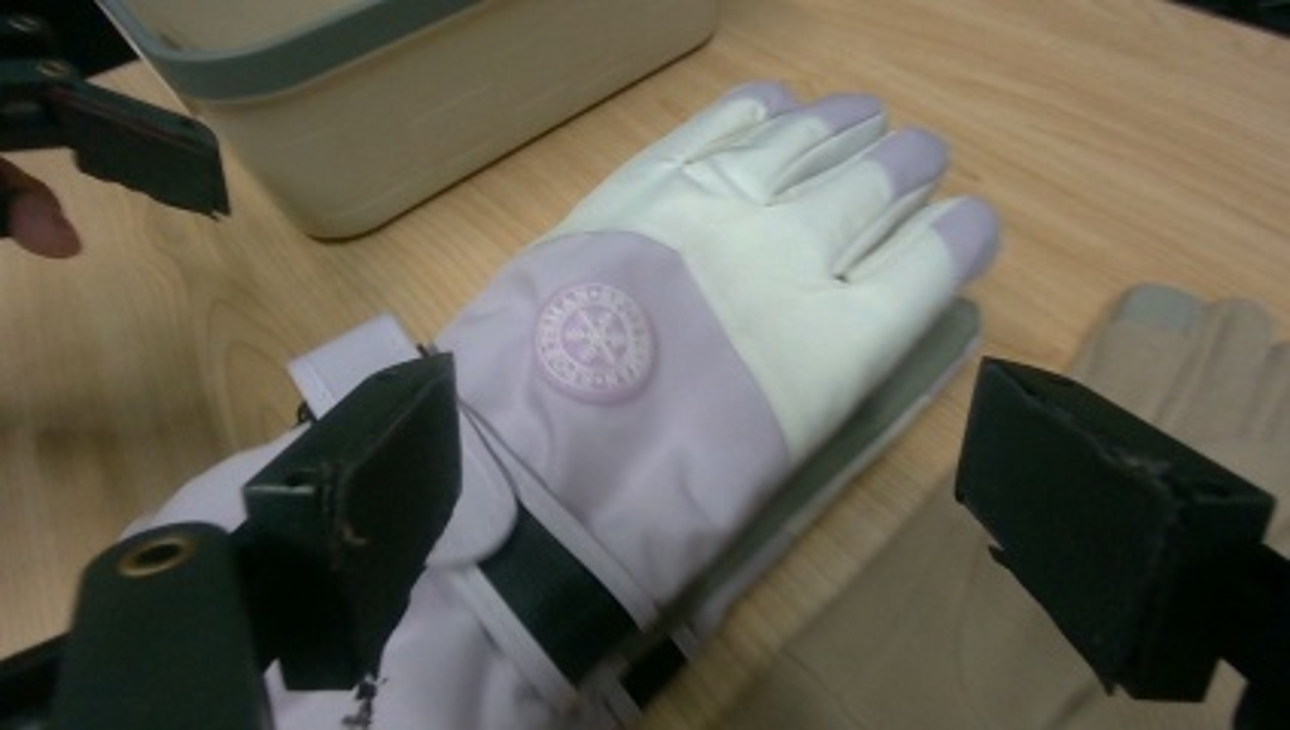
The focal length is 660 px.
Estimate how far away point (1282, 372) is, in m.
0.210
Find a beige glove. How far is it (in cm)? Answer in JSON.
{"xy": [932, 649], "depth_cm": 17.0}
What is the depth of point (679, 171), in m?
0.185
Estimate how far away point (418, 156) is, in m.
0.279
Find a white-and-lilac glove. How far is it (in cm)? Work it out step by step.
Position in the image: (683, 336)
Endpoints: (482, 293), (753, 509)
Size in the image = sqrt((753 - 482)**2 + (509 - 293)**2) = 347 px
True size ~ 8.6 cm
Depth = focal length * true size / size in the image = 660 * 8.6 / 347 = 16.4 cm
